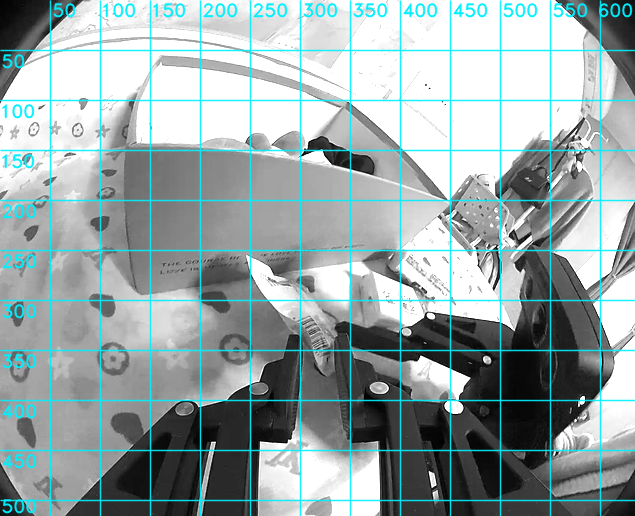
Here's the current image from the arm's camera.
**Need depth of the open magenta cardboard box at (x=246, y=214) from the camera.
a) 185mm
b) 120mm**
b) 120mm

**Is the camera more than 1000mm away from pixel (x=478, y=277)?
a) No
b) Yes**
a) No

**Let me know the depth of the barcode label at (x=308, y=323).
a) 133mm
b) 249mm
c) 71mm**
a) 133mm

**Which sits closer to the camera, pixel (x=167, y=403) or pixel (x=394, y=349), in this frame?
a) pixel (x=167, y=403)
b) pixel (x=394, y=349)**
a) pixel (x=167, y=403)

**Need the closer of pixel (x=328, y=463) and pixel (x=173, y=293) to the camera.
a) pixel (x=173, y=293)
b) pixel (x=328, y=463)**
b) pixel (x=328, y=463)

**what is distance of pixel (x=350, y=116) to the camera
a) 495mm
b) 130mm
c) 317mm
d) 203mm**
c) 317mm

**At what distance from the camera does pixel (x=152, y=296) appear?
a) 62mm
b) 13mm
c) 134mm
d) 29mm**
c) 134mm

